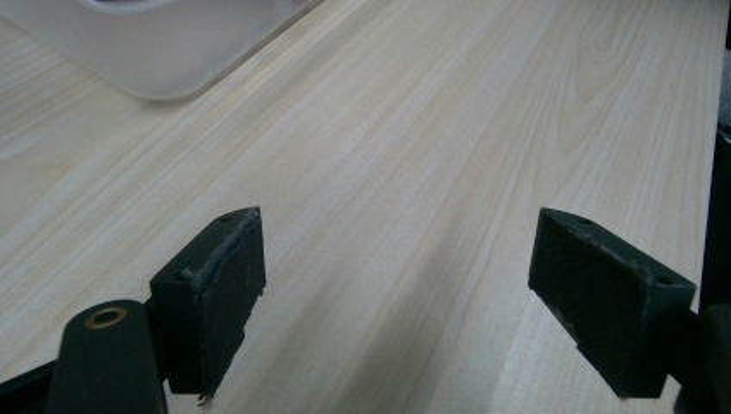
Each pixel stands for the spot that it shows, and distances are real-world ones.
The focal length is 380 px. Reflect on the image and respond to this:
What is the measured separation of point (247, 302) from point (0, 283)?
0.104 m

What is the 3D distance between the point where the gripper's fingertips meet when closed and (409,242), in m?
0.035

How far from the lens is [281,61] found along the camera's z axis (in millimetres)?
190

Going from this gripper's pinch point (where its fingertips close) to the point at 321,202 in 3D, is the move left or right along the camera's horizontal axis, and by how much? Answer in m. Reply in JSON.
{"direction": "left", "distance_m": 0.028}

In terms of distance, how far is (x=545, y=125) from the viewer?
0.618 feet

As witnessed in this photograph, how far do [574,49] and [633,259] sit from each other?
20.2 cm

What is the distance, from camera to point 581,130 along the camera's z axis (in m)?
0.189

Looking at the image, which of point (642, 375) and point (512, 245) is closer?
point (642, 375)

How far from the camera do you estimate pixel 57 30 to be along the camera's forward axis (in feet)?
0.602

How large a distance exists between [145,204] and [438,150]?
0.124m

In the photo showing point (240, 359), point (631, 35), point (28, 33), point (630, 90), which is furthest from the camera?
point (631, 35)

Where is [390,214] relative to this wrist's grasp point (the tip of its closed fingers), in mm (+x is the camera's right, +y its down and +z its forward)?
(0, -4, 39)

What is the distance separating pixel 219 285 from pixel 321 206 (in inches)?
3.34

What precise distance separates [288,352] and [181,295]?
7.0 cm

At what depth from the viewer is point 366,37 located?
0.682ft

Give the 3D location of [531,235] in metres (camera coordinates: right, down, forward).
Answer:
(0.069, 0.012, 0.155)

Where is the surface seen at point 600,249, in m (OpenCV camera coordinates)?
(0.046, 0.008, 0.073)

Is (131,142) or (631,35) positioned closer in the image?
(131,142)

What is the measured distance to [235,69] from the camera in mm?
184

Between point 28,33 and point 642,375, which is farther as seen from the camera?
point 28,33

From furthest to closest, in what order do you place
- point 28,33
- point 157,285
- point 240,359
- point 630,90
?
point 630,90, point 28,33, point 240,359, point 157,285

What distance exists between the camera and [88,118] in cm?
16.0

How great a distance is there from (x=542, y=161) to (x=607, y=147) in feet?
0.128

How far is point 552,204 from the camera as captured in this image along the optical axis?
0.538 feet

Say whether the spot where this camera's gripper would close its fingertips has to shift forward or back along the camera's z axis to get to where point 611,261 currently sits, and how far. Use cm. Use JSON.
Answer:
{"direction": "back", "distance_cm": 4.3}

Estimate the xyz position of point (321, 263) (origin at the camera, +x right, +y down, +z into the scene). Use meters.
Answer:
(-0.016, 0.021, 0.139)

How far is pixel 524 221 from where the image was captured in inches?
6.23
